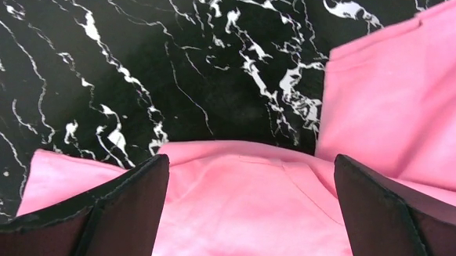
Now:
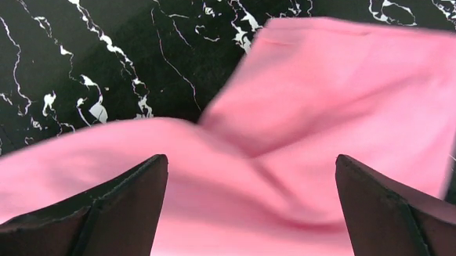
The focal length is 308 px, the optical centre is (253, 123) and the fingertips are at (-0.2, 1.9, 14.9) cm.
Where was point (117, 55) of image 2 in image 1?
[134, 86]
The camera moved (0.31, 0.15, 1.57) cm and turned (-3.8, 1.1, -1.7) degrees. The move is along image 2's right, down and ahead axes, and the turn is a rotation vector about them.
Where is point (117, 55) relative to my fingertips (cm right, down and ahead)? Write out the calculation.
Same point in image 1: (134, 86)
Lens distortion: small, but the point shifts too little to triangulate reliably
Depth: about 27.0 cm
Right of the camera: about -12.1 cm
Down from the camera: about -6.0 cm
From the fingertips = (right, down, depth) - fingertips = (-12.1, -6.0, 27.0) - (-0.2, 1.9, 14.9) = (-11.9, -7.9, 12.1) cm
If I closed now, would that point be between the fingertips? no
